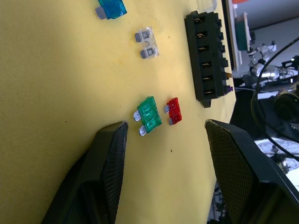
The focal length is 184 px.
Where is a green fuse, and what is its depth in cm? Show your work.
Position in the image: (149, 114)
Opposite edges: (141, 102), (151, 130)
Size in pixels = √((151 − 141)² + (130 − 102)²) = 30 px
Real size ≈ 1.7 cm
Distance = focal length × real size / size in pixels = 184 × 1.7 / 30 = 10.4 cm
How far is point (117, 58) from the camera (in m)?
0.09
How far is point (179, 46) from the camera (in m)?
0.17
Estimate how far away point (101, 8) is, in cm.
8.5
